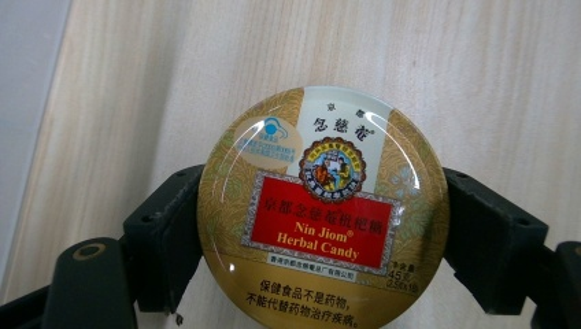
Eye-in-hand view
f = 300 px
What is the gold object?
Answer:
It is a tin of Nin Jiom Herbal Candy.
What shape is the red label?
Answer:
The red label is rectangular.
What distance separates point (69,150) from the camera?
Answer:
Roughly 4 inches
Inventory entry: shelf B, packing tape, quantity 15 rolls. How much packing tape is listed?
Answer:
The entry lists 15 rolls of packing tape.
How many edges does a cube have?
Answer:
A cube has 12 edges.
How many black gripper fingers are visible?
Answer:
There are two black gripper fingers.
